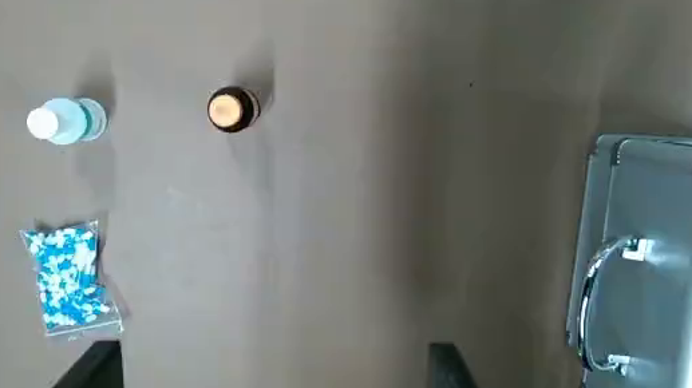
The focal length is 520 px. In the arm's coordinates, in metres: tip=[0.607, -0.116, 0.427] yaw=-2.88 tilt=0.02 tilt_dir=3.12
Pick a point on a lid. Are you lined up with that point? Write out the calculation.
Lid: pixel (665, 281)
Going straight down, the gripper lands at: (299, 178)
Error right in the picture ≈ 0.261 m
Error up in the picture ≈ -0.047 m
Picture right, in the arm's axes = (cos(yaw), sin(yaw)) = (cos(-2.88), sin(-2.88)) = (-0.966, -0.259)
Picture up, in the arm's axes = (-sin(yaw), cos(yaw)) = (0.259, -0.966)
Move = error right · picture right + error up · picture up = 0.261 · (-0.966, -0.259) + (-0.047) · (0.259, -0.966) = (-0.264, -0.022) m
New position = tip + move = (0.607, -0.116) + (-0.264, -0.022) = (0.343, -0.138) m
Distance to move = √((-0.264)² + (-0.022)²) = 0.265 m
Lined up (within 0.02 m)? 0.265 ≥ 0.02, so no
